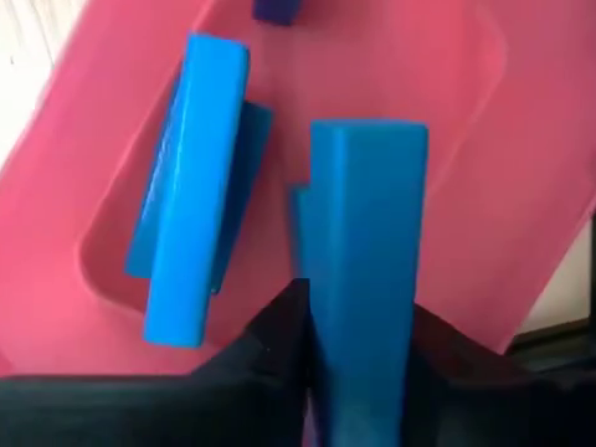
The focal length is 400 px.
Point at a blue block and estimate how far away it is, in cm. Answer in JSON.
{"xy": [206, 116], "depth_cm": 9.0}
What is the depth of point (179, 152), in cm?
9.0
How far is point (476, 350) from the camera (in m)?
0.07
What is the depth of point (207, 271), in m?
0.10
